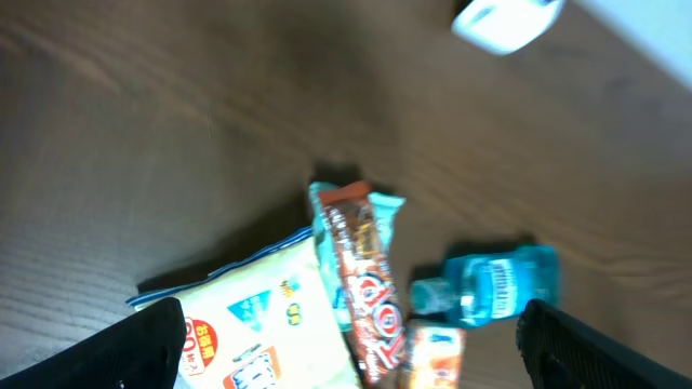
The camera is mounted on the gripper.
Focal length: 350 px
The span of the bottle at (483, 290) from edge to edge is 6.5 centimeters.
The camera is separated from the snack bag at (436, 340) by 32.2 centimeters.
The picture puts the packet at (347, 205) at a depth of 28.0 centimeters.
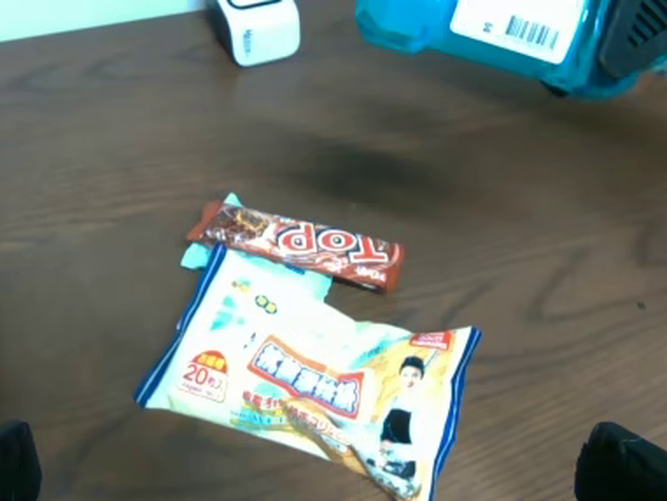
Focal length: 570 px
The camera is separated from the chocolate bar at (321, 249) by 47.7 centimeters.
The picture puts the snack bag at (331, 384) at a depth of 40.0 centimeters.
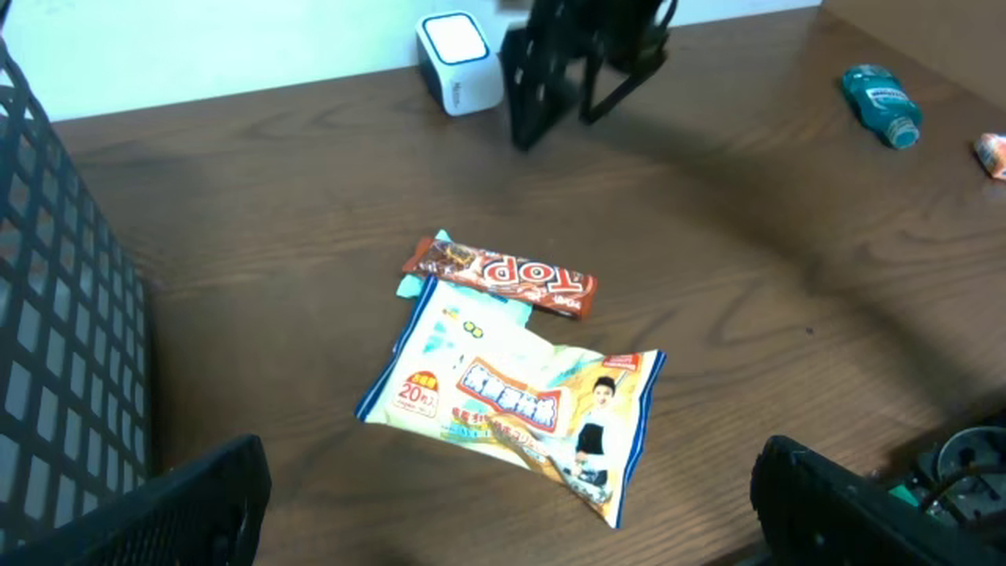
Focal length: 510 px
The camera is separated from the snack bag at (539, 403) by 39.9 centimeters.
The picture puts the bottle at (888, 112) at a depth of 70.6 centimeters.
